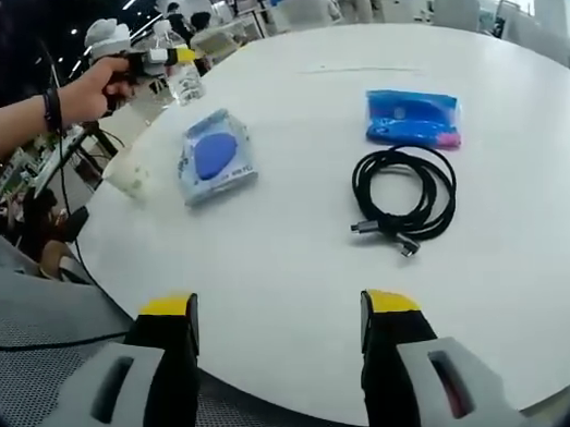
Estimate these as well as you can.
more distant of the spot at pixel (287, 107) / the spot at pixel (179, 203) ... The spot at pixel (287, 107).
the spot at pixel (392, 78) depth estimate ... 35.6cm.
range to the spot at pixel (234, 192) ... 28.7cm.
